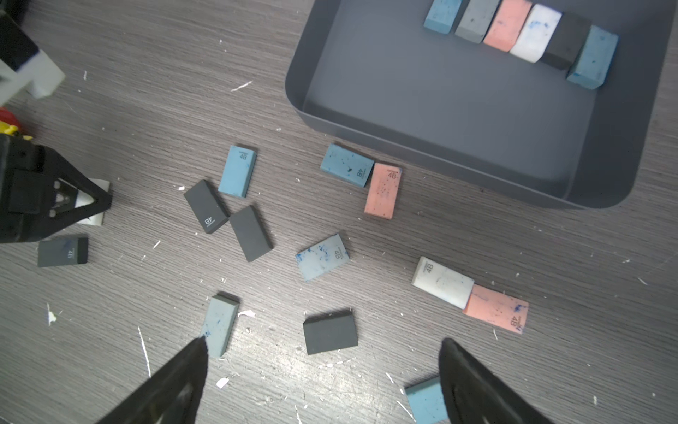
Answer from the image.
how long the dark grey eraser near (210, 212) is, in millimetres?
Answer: 47 mm
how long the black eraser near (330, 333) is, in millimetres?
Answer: 45 mm
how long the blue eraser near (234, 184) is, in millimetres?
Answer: 44 mm
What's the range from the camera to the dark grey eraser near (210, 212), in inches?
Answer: 9.0 in
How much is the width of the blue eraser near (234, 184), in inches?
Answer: 1.0 in
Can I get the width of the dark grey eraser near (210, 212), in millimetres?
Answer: 27 mm
